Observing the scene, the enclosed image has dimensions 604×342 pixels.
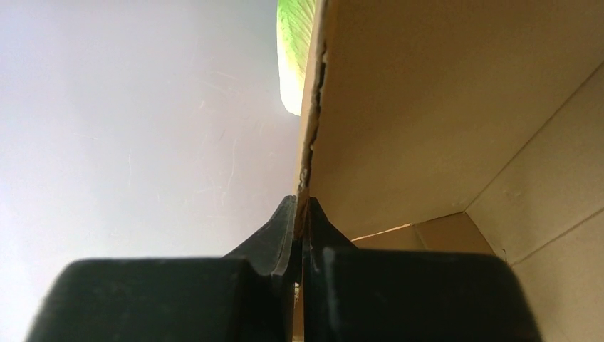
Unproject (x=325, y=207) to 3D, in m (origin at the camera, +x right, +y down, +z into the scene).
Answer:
(0.018, 0.026, 0.207)

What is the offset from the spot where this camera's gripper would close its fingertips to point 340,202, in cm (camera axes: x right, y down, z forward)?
(3.5, 0.5, 6.1)

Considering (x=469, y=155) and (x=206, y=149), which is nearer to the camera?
(x=469, y=155)

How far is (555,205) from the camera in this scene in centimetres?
22.2

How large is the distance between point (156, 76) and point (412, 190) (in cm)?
46.8

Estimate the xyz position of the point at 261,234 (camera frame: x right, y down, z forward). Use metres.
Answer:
(-0.012, 0.021, 0.097)

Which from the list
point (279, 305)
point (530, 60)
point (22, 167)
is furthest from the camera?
point (22, 167)

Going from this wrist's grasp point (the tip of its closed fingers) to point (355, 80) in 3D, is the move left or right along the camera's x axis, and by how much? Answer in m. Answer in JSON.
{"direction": "right", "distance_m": 0.032}

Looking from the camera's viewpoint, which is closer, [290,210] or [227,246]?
[290,210]

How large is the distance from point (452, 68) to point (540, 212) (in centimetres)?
16.0

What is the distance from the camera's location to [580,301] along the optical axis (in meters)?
0.22

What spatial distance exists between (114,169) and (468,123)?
520 millimetres

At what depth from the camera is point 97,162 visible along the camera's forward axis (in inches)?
19.60

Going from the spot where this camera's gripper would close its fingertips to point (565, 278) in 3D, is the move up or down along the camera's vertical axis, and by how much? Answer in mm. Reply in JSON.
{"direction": "down", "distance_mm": 63}

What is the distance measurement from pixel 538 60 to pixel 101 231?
0.59 meters

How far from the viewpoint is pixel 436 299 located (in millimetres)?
31

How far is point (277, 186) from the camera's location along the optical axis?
58.5 cm

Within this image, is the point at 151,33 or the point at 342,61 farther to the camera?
the point at 151,33

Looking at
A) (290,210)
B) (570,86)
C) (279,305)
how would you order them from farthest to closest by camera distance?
(570,86)
(290,210)
(279,305)

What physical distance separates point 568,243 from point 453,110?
0.14 m

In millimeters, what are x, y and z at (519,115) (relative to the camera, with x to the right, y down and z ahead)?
(145, -35, 199)

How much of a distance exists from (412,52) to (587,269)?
204 mm

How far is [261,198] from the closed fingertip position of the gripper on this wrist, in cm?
43.4

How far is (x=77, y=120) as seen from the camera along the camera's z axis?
0.49 meters

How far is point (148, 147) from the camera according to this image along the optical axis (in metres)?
0.52

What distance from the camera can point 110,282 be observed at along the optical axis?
0.03 metres

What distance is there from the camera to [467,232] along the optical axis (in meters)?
0.28
